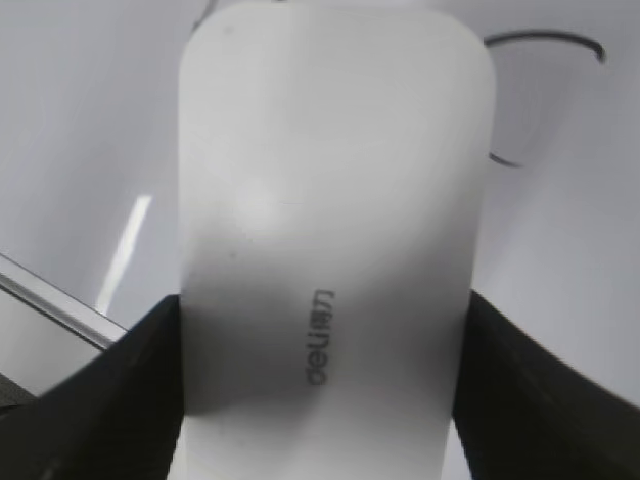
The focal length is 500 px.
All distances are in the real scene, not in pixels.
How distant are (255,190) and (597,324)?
0.199m

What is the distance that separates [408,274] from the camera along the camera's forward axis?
109 millimetres

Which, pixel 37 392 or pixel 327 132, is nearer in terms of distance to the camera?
pixel 327 132

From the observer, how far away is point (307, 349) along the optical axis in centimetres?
11.4

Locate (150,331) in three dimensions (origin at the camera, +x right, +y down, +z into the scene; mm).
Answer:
(-32, 17, 96)

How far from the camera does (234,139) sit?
0.104m

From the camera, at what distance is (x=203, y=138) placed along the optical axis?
0.104m

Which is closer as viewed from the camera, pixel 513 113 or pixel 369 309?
pixel 369 309

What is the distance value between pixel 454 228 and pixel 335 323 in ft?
0.109

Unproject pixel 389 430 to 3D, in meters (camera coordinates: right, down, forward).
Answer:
(0.016, 0.045, 0.120)

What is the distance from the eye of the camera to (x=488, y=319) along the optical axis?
4.02 inches

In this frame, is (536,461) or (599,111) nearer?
(536,461)

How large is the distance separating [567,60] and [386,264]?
18.5 centimetres

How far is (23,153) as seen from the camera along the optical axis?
0.319 meters

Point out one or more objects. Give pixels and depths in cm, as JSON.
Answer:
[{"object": "eraser", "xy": [330, 197], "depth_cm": 10.6}]

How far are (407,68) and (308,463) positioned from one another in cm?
9.3

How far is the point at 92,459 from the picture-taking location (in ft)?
0.215

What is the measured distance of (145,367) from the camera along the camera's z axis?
8.7 centimetres
